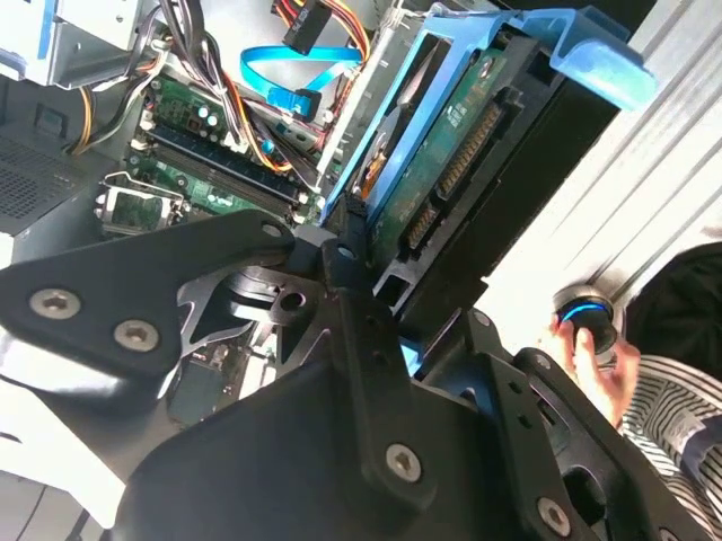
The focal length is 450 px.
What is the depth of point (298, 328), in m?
0.108
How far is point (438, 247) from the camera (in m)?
0.118
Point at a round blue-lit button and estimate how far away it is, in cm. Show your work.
Location: (587, 321)
Opposite edges: (561, 289), (616, 337)
Size in pixels = √((616 - 561)² + (337 - 289)²) = 73 px
Physical size ≈ 7.4 cm
Depth = focal length × physical size / size in pixels = 450 × 7.4 / 73 = 45.6 cm
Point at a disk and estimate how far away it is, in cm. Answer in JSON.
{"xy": [451, 148], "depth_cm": 11.9}
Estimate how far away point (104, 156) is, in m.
0.405
